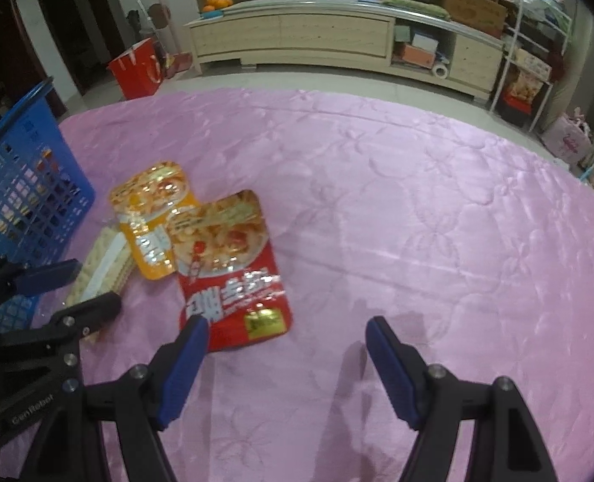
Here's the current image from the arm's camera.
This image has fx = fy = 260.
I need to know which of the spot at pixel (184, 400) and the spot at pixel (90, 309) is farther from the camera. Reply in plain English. Between the spot at pixel (90, 309) and the spot at pixel (184, 400), the one that lies farther from the camera is the spot at pixel (90, 309).
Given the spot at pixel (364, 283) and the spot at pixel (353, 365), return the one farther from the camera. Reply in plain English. As for the spot at pixel (364, 283) and the spot at pixel (353, 365), the farther away is the spot at pixel (364, 283).
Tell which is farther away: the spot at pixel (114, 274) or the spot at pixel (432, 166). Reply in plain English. In terms of distance to the camera, between the spot at pixel (114, 274) and the spot at pixel (432, 166) the larger belongs to the spot at pixel (432, 166).
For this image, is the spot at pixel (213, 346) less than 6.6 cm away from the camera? Nope
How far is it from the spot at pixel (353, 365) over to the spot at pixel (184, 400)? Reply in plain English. Measured point to point, the spot at pixel (353, 365) and the spot at pixel (184, 400) are 8.0 cm apart.
